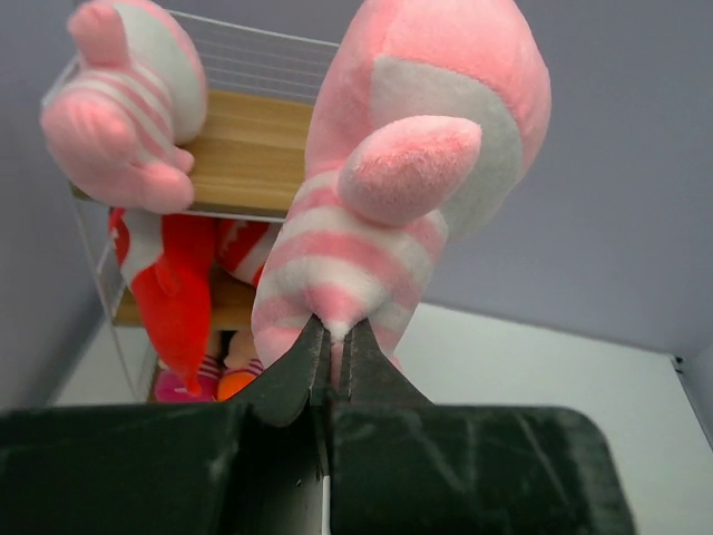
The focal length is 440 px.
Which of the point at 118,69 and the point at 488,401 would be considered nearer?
the point at 118,69

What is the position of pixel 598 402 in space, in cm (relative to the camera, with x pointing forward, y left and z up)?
(81.7, -45.2, -24.4)

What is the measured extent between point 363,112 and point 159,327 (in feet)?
1.075

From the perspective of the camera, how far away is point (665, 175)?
637 mm

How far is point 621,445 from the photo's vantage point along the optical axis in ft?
2.514

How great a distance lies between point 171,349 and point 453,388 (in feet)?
1.697

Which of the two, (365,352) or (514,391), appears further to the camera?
(514,391)

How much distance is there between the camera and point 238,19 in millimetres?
521

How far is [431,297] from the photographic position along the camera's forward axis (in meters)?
0.879

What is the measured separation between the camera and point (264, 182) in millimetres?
379

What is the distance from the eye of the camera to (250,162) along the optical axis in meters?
0.394

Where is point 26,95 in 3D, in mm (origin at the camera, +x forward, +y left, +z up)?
(492, 380, 203)

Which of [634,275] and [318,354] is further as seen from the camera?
[634,275]

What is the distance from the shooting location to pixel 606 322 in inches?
35.05

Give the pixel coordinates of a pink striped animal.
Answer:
(412,188)

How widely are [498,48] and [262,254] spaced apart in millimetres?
337

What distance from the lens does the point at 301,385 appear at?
8.5cm

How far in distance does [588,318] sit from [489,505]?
97.6 centimetres

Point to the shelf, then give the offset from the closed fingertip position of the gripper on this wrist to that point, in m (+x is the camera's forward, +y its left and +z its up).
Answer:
(251,155), offset (0.252, 0.094, 0.125)
